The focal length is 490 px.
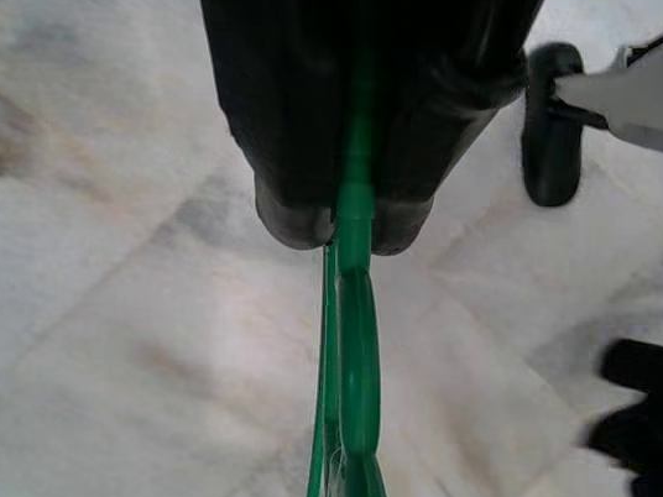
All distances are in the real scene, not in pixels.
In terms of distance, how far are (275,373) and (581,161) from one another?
1.553 feet

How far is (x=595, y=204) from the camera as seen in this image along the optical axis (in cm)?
63.0

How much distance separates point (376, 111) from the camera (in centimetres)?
6.6

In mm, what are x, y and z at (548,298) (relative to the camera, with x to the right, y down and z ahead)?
(281, 65, 637)

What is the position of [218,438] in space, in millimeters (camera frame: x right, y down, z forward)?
(-150, 251, 639)

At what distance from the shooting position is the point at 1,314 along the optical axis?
0.638 metres

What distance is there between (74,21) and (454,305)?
58.9cm

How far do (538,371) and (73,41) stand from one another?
2.370 feet

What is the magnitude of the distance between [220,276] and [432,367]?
0.298 metres

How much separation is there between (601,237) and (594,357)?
0.521 ft

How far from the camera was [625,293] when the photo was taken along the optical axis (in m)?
0.639

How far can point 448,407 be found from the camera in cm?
64.3

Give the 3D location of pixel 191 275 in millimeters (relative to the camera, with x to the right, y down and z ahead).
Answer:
(-180, 35, 632)

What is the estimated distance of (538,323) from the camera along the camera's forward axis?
639mm

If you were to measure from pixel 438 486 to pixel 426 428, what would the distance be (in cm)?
8.5

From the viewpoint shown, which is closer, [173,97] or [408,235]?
[408,235]

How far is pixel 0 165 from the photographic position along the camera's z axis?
0.626m

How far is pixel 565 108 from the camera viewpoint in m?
0.566

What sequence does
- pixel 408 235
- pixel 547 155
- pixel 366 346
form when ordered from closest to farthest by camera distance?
pixel 366 346 < pixel 408 235 < pixel 547 155

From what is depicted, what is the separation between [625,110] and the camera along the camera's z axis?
0.430 m

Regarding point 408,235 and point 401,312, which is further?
point 401,312

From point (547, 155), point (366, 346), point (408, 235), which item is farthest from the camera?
point (547, 155)
